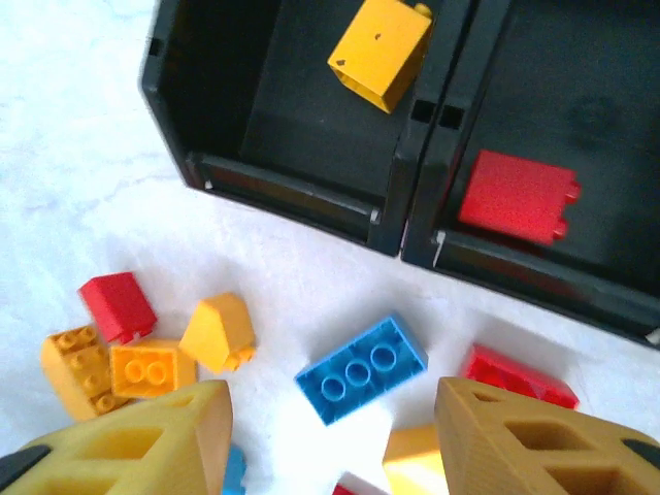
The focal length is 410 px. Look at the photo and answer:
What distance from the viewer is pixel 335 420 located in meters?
0.21

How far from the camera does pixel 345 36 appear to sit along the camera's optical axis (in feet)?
0.61

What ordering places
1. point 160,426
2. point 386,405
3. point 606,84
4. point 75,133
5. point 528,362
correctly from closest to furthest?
point 160,426 < point 606,84 < point 528,362 < point 386,405 < point 75,133

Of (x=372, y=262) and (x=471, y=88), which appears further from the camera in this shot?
(x=372, y=262)

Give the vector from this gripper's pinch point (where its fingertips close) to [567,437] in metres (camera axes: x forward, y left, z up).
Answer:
(-0.025, -0.039, 0.003)

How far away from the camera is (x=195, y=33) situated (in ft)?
0.58

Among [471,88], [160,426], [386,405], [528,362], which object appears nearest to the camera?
[160,426]

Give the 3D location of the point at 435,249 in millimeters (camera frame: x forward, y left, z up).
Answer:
(171, -47, 0)

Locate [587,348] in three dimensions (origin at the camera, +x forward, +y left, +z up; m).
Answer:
(0.197, -0.128, -0.049)

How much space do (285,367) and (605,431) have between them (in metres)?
0.20

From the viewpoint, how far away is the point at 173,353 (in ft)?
0.78

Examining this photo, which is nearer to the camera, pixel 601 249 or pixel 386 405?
pixel 601 249

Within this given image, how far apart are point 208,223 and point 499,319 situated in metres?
0.18

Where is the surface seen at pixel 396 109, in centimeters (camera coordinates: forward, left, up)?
(21.2, -3.7, 7.3)

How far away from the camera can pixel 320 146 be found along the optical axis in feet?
0.74

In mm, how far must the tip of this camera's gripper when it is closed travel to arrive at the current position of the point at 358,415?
153

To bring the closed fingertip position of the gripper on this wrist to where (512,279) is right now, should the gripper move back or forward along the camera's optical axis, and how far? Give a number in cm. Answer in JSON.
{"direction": "forward", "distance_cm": 7.7}

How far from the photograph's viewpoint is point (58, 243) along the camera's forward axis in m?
0.29

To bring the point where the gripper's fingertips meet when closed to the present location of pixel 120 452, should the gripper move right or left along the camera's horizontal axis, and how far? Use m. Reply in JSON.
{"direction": "left", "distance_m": 0.038}

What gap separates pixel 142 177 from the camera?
0.867 feet

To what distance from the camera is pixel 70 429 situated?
0.07 meters

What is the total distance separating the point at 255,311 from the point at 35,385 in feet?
0.65

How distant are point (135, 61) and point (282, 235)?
0.497 feet

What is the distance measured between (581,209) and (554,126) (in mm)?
41

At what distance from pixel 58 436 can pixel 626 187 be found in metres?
0.22

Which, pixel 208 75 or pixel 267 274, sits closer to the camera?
pixel 208 75

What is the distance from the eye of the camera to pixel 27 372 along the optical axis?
305 millimetres
